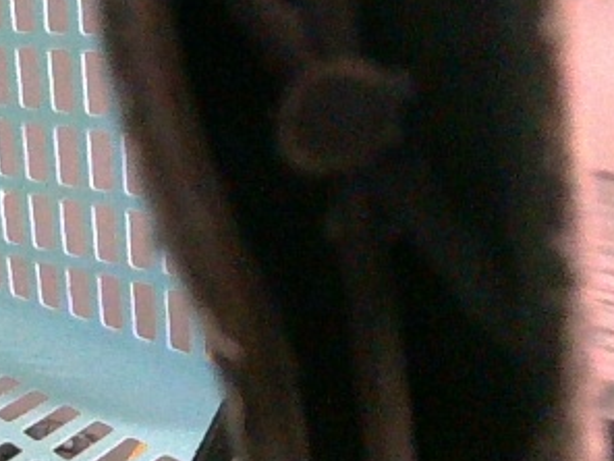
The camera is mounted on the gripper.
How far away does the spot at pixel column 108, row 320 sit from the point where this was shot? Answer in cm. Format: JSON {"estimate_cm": 29.9}
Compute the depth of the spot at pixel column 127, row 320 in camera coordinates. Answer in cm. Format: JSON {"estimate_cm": 29.5}
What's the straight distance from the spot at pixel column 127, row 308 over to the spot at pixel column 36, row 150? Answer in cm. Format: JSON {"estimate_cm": 6.6}
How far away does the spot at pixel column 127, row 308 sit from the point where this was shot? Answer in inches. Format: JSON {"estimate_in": 11.6}
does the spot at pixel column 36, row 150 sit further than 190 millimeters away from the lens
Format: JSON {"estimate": true}
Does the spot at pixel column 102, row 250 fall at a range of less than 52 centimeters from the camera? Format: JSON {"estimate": true}
